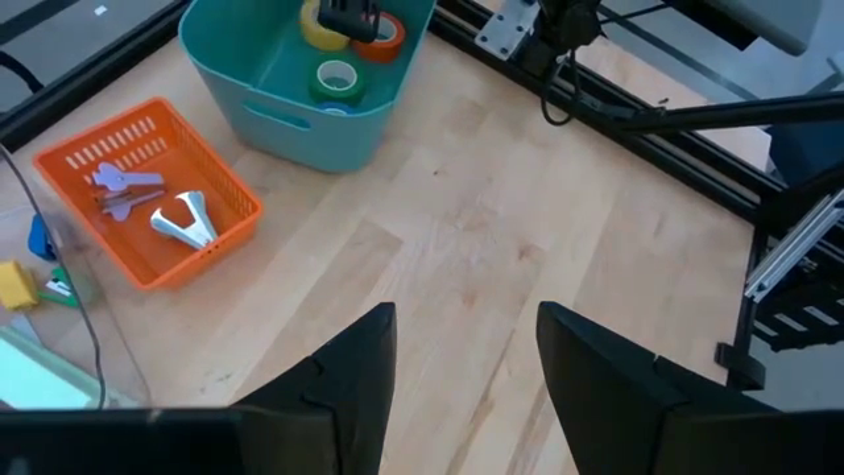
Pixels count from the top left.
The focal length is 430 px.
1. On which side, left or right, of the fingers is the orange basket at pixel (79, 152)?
The orange basket at pixel (79, 152)? left.
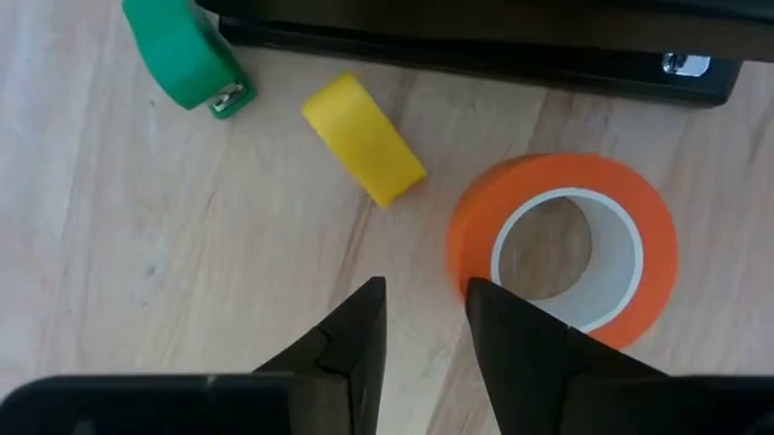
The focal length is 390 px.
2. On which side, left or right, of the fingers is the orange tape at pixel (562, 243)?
The orange tape at pixel (562, 243)? right.
